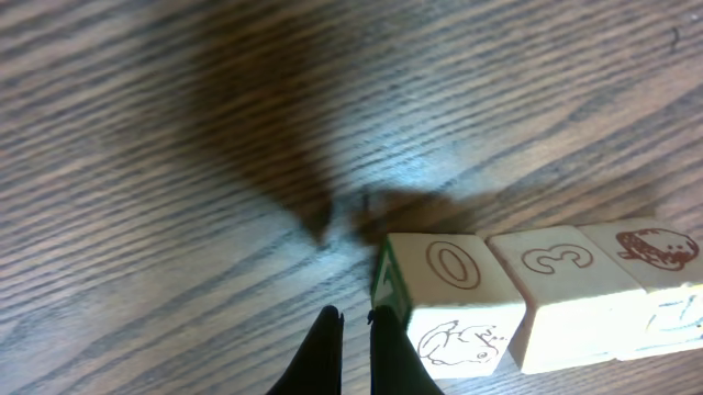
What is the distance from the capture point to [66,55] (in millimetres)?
74

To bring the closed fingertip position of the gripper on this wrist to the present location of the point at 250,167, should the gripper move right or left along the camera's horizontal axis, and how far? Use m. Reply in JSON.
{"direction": "left", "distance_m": 0.025}

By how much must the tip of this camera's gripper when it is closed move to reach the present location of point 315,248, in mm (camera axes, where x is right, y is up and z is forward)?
(-10, 19, 12)

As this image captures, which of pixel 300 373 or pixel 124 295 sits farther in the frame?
pixel 124 295

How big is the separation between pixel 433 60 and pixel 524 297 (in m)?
0.066

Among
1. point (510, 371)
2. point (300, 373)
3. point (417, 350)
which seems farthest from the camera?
point (510, 371)

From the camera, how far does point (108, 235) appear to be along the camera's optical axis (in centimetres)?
9.7

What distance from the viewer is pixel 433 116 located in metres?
0.090

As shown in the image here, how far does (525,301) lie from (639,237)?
47 millimetres

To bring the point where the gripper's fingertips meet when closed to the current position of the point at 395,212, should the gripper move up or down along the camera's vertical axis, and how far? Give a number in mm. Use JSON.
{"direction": "up", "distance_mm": 30}

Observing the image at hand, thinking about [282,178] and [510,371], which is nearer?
[282,178]

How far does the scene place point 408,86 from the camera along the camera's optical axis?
3.37 inches

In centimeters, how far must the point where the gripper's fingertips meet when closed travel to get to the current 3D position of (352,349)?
4.5

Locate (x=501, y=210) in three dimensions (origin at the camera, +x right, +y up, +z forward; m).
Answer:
(0.045, -0.003, 0.108)

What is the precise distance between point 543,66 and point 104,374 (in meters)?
0.169

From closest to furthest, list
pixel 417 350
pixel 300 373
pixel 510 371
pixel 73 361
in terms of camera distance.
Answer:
pixel 300 373 < pixel 417 350 < pixel 73 361 < pixel 510 371

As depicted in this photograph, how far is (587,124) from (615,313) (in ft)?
0.167

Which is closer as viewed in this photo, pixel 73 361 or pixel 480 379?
pixel 73 361

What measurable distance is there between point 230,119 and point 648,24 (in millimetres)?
103

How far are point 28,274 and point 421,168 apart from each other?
115 millimetres

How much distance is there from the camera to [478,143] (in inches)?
3.77

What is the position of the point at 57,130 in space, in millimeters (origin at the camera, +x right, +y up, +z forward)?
(-68, 16, 81)

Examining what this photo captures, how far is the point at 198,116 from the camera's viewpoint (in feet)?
0.274

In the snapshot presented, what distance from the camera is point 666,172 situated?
109mm

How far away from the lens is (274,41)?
77mm

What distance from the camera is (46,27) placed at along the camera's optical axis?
71 millimetres

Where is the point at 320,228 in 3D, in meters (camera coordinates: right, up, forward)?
(-0.009, -0.009, 0.104)
